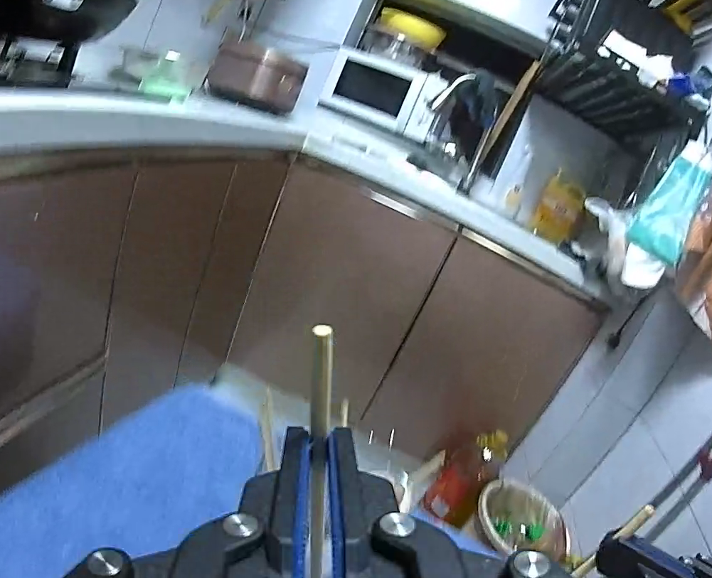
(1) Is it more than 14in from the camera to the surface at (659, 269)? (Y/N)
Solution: Y
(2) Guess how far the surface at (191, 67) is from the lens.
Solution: ~36in
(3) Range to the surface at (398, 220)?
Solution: ~41in
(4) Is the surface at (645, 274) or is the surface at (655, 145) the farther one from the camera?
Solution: the surface at (655, 145)
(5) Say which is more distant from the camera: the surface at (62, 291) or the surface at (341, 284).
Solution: the surface at (341, 284)
